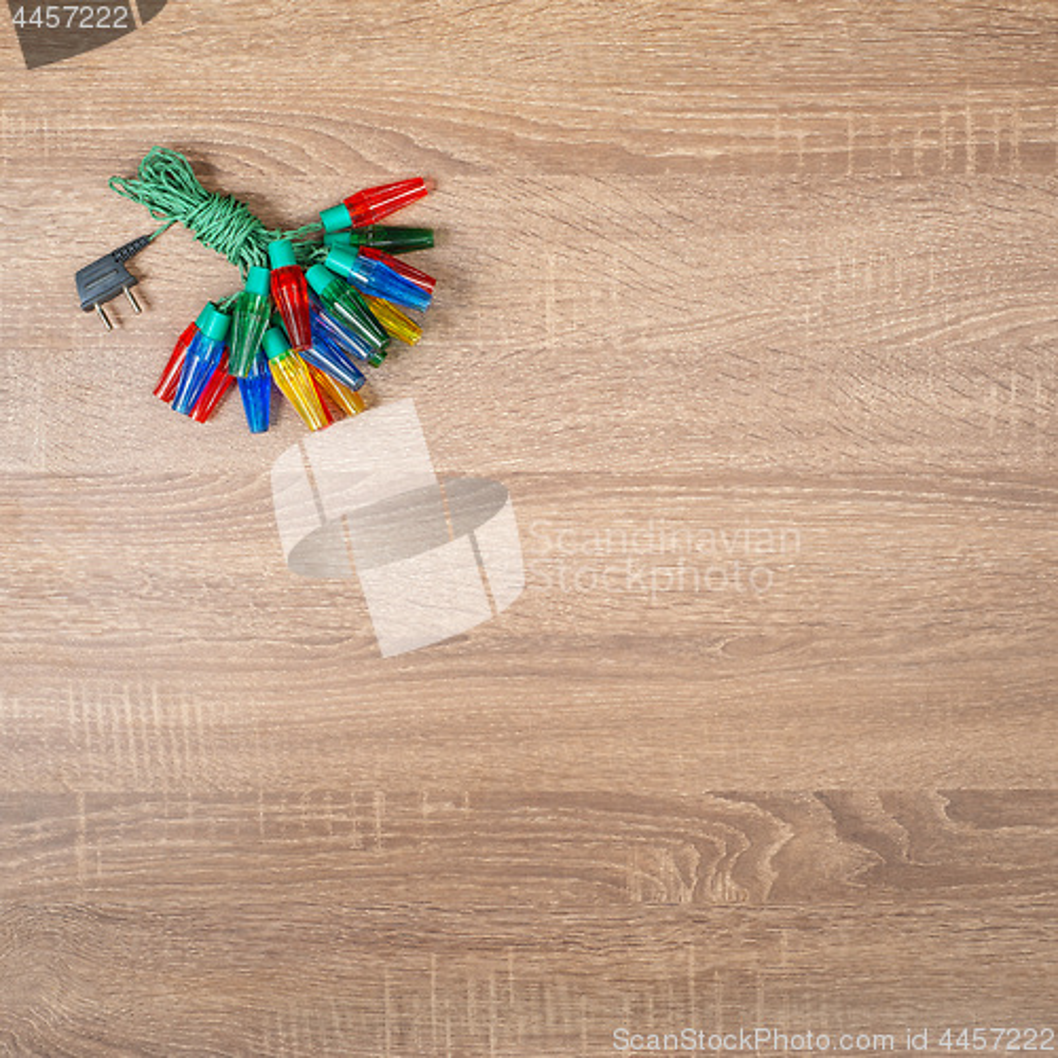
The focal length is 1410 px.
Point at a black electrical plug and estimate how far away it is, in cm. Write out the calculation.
Position in the image: (108, 280)
Edge pixels: (85, 312), (140, 235)
Apparent span = √((140 - 85)² + (312 - 235)²) = 95 px
True span ≈ 5.1 cm
Distance from the camera = focal length × true span / apparent span = 1410 × 5.1 / 95 = 75.7 cm
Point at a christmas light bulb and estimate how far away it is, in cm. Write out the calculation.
Position in the image: (375, 204)
Edge pixels: (324, 223), (432, 183)
Apparent span = √((432 - 324)² + (223 - 183)²) = 115 px
True span ≈ 6.2 cm
Distance from the camera = focal length × true span / apparent span = 1410 × 6.2 / 115 = 76.0 cm
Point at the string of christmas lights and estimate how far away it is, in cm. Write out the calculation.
Position in the image: (280, 295)
Edge pixels: (81, 269), (424, 312)
Apparent span = √((424 - 81)² + (312 - 269)²) = 346 px
True span ≈ 18.6 cm
Distance from the camera = focal length × true span / apparent span = 1410 × 18.6 / 346 = 75.8 cm
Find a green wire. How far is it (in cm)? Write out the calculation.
Position in the image: (208, 212)
Edge pixels: (113, 176), (318, 259)
Apparent span = √((318 - 113)² + (259 - 176)²) = 221 px
True span ≈ 11.9 cm
Distance from the camera = focal length × true span / apparent span = 1410 × 11.9 / 221 = 75.9 cm
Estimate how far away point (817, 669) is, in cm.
78.4
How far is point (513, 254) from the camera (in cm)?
77.5
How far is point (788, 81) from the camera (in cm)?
76.9
